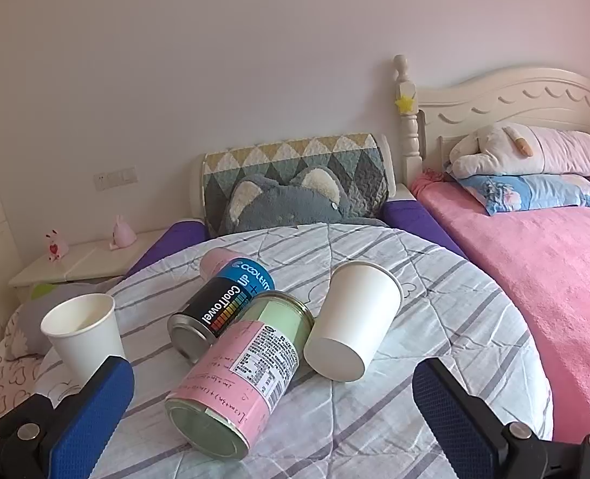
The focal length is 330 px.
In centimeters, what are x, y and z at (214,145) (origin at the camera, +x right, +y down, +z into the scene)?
(-33.6, -40.4, 135.6)

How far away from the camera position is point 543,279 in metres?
0.582

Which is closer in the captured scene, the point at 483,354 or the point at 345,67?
the point at 483,354

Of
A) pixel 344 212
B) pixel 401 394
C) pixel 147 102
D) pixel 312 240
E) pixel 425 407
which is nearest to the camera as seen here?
pixel 425 407

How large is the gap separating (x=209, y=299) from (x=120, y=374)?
0.213 meters

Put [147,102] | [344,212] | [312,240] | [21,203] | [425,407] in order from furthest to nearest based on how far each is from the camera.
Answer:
[21,203] → [147,102] → [344,212] → [312,240] → [425,407]

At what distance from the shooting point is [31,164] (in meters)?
1.395

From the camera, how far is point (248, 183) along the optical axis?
113.1cm

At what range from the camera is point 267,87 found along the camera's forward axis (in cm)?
125.5

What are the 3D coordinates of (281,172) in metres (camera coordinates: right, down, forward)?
(-0.047, -0.239, 1.183)

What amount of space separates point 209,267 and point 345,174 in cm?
86.0

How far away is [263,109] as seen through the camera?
129.1 cm

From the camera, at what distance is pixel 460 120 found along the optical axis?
1208mm

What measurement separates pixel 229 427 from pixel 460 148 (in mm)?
1275

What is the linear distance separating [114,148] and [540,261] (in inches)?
66.00

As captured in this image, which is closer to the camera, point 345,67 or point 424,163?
point 345,67

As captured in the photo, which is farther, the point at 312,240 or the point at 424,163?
the point at 424,163

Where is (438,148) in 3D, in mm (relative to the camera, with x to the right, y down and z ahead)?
(597, -383, 1265)

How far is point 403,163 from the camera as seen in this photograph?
1.301 metres

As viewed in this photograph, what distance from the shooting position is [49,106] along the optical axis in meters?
1.276

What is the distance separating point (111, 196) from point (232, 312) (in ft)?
4.785

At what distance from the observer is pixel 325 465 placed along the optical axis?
185 millimetres

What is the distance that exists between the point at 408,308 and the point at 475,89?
125.1cm
